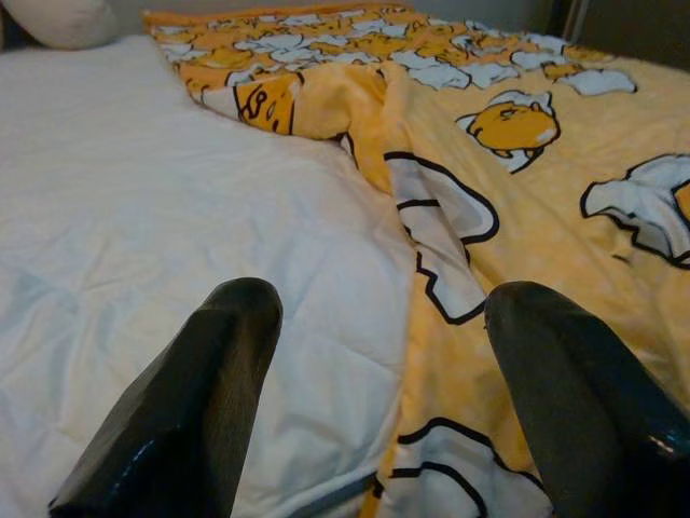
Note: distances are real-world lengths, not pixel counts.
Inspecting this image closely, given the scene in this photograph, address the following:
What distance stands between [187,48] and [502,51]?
643 mm

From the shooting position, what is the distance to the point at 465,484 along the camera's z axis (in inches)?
11.53

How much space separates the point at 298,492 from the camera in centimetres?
26.8

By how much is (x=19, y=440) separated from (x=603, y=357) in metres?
0.298

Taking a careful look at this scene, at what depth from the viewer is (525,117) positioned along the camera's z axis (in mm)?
568

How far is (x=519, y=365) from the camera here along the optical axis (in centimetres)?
9.1

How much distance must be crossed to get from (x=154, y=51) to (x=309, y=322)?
34.29 inches

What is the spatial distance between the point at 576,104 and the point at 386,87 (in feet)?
1.083

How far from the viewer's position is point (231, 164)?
494mm

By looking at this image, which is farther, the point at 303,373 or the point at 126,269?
the point at 126,269

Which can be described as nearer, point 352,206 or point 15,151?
point 352,206

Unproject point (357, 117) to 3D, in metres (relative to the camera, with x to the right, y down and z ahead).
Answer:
(0.008, -0.150, 0.464)

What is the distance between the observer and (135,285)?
33.6 centimetres

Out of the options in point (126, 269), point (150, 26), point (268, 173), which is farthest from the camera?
point (150, 26)

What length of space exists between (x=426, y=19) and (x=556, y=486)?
1.246 m

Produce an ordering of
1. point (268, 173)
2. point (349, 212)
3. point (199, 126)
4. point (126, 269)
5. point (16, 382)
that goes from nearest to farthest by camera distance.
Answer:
point (16, 382)
point (126, 269)
point (349, 212)
point (268, 173)
point (199, 126)

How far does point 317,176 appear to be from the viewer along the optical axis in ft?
1.537

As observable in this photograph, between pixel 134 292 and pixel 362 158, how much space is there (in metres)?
0.256

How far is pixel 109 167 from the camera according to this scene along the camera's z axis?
495 mm

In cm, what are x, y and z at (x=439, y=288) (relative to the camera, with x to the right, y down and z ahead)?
(6.6, 2.2, 32.6)

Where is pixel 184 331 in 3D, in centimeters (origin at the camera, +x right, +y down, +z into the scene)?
(-2.8, 1.2, 7.5)

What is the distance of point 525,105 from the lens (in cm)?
59.9

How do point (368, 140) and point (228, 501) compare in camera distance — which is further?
point (368, 140)
